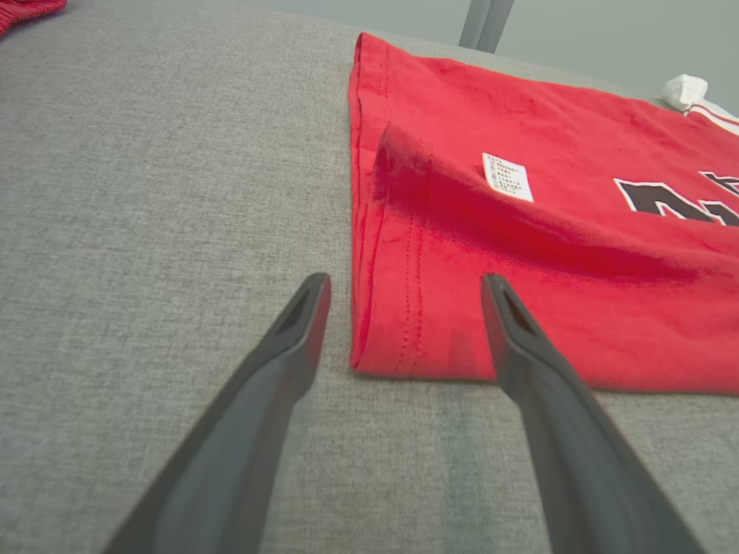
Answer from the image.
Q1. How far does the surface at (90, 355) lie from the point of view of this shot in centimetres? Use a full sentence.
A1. The surface at (90, 355) lies at roughly 11 cm from the camera.

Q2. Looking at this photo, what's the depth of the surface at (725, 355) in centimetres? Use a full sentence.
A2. The depth of the surface at (725, 355) is 14 cm.

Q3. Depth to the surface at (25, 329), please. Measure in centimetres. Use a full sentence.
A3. The depth at the surface at (25, 329) is 11 cm.

